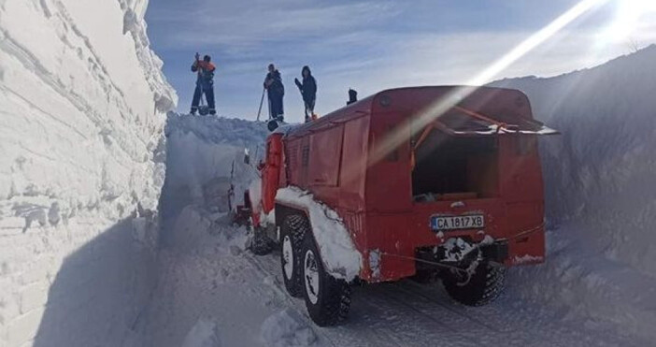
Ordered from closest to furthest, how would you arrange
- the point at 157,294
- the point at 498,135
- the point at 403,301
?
the point at 498,135, the point at 403,301, the point at 157,294

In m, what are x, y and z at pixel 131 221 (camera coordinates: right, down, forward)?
(-2.60, 0.63, 7.30)

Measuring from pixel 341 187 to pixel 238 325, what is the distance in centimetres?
196

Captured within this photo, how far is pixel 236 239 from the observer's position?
1084 cm

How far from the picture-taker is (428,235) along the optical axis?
5082mm

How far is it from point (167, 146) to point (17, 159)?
14.1 m

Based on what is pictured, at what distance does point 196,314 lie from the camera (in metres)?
6.57

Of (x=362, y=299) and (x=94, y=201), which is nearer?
(x=94, y=201)

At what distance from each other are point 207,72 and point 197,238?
8387 millimetres

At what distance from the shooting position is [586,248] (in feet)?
19.6

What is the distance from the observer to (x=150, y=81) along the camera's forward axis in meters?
9.66

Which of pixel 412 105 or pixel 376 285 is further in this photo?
pixel 376 285

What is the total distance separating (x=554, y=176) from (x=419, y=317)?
2692mm

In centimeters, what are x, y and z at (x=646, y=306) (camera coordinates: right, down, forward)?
(275, 115, 478)

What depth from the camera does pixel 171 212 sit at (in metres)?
14.0

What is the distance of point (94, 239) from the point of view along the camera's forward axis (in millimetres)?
4844

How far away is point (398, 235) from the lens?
16.4 feet

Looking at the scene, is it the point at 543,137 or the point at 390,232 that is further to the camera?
the point at 543,137

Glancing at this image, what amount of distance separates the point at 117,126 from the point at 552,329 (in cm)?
505

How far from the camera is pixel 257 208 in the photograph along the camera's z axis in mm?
9719

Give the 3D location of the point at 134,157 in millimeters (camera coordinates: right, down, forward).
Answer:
(-2784, -228, 7941)

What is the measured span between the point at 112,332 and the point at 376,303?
2.90 metres

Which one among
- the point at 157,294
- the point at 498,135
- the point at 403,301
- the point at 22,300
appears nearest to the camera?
the point at 22,300
